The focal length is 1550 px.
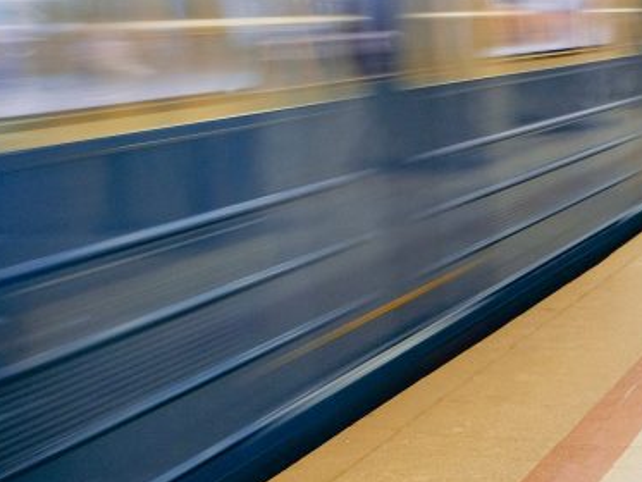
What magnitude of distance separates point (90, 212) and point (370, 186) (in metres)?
1.76

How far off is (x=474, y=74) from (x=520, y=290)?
1373mm

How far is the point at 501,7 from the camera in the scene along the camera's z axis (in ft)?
21.8

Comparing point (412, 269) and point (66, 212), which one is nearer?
point (66, 212)

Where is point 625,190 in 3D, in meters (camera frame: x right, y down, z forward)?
(1.82, -0.30, 9.24)

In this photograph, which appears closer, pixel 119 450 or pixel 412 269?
pixel 119 450

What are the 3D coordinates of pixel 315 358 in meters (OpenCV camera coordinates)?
(-0.02, 0.38, 5.09)

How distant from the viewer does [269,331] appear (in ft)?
15.5

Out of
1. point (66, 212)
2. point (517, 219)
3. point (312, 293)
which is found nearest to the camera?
point (66, 212)

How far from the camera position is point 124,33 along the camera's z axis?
3922 mm

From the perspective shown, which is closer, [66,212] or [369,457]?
[66,212]

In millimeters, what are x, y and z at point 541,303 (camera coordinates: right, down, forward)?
(1078, 306, 7613)

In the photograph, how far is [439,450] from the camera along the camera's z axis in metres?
5.24

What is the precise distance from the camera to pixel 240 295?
178 inches

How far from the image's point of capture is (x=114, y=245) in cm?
389

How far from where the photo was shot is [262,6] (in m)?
4.57

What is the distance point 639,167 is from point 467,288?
3320 mm

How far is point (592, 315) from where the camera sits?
7255 mm

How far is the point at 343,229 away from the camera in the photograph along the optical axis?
205 inches

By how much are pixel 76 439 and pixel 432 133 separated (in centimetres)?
247

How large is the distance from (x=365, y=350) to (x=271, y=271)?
92 centimetres

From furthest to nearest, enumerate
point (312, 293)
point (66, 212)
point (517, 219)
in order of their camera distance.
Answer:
point (517, 219) > point (312, 293) > point (66, 212)

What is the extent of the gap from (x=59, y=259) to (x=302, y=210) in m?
1.32
